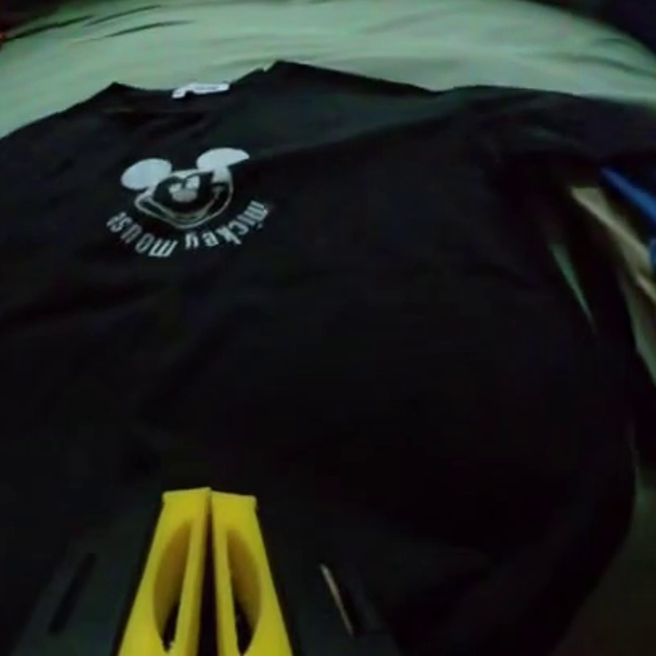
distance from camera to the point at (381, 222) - 0.33 meters.
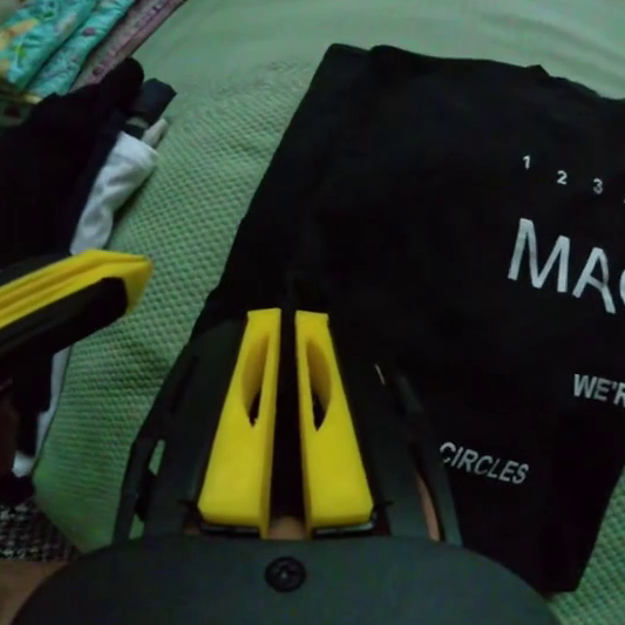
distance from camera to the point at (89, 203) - 0.23 meters.
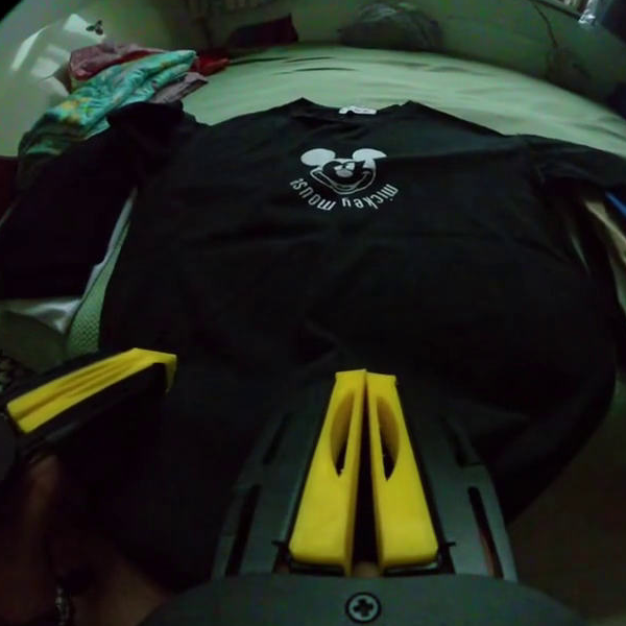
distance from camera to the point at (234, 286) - 0.28 meters.
